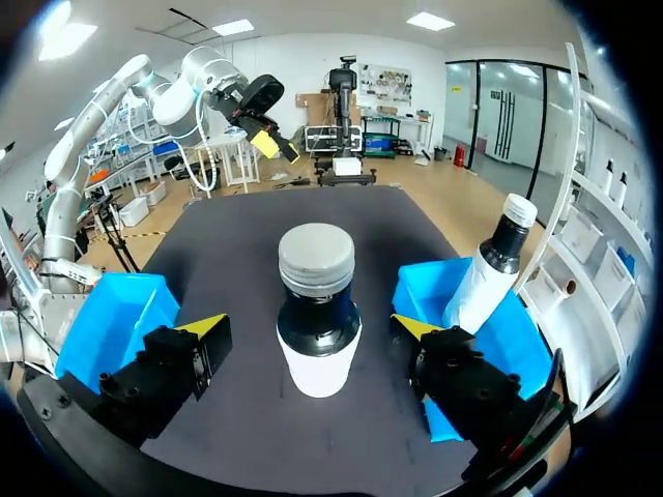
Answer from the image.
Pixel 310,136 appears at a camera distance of 3300 mm.
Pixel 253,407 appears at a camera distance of 189 mm.
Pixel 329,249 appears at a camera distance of 108 mm.
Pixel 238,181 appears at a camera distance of 2731 mm.
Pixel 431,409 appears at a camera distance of 162 mm.
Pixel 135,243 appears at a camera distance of 1714 mm.
